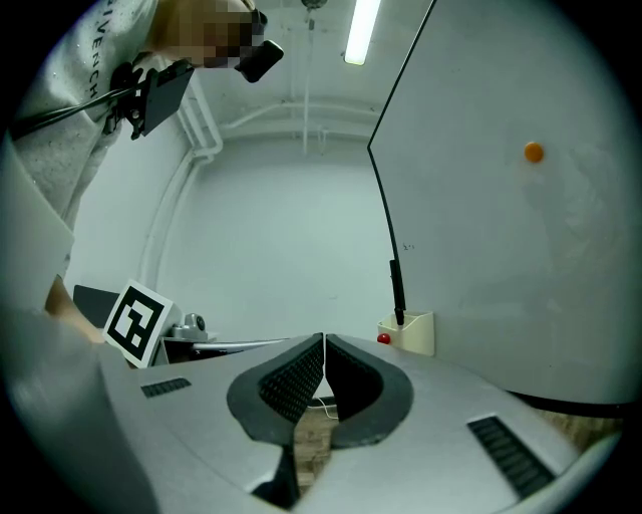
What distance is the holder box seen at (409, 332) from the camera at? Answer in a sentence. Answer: Relative to the camera, the holder box seen at (409, 332) sits at a depth of 30.9 centimetres.
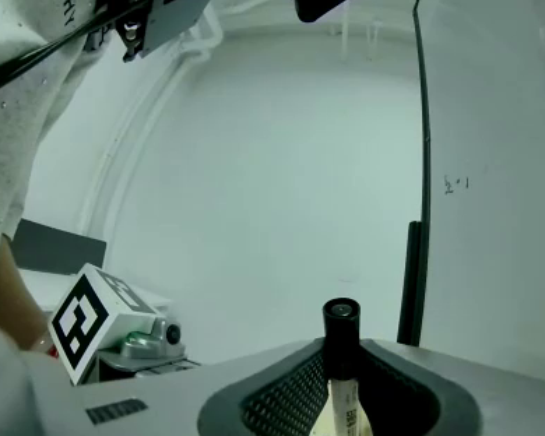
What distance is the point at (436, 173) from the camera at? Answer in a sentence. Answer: Relative to the camera, the point at (436, 173) sits at a depth of 19.9 centimetres.
